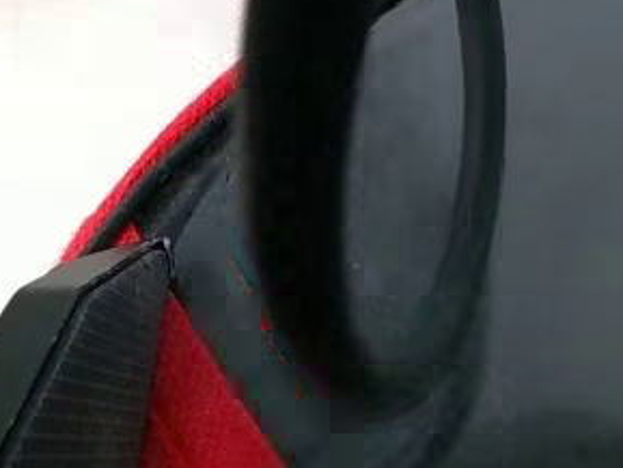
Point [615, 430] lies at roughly 95 millimeters from the camera.
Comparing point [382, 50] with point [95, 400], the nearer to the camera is point [95, 400].
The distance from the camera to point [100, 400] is 80 millimeters.
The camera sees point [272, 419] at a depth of 96 millimeters.
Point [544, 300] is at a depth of 103 millimeters.
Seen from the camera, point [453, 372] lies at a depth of 99 millimeters.
